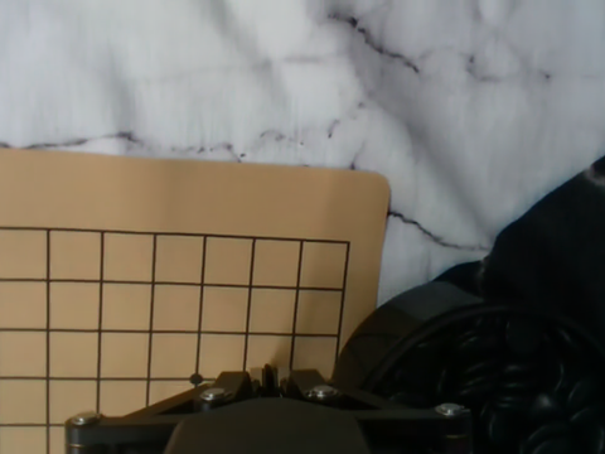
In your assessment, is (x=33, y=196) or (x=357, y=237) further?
(x=357, y=237)

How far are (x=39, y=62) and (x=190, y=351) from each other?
143 millimetres

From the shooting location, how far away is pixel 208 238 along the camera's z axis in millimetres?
259

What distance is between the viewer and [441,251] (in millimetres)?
279

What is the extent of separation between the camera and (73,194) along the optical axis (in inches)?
9.62

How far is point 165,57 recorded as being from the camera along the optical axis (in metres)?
0.239

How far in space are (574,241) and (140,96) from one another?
0.714ft

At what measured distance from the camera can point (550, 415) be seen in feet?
0.862

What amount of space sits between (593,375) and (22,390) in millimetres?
258

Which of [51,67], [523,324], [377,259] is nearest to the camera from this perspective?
[51,67]

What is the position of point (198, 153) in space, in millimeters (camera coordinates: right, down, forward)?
(-46, -33, 251)

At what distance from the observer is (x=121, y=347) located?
0.263 metres

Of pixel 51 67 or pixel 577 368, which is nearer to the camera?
pixel 51 67

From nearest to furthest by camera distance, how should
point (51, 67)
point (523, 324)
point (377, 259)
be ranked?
point (51, 67) → point (523, 324) → point (377, 259)

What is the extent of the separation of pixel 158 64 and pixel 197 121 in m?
0.028

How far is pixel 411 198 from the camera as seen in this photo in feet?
0.888

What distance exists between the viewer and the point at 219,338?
0.270m

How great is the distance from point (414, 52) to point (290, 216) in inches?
3.63

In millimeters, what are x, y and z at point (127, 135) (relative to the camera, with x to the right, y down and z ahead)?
(-75, -40, 243)

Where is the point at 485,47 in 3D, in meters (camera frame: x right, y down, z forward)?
(0.083, -0.082, 0.263)

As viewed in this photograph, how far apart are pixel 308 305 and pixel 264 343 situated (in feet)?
0.092

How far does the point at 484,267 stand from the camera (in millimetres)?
283

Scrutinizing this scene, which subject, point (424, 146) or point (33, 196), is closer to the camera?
point (33, 196)
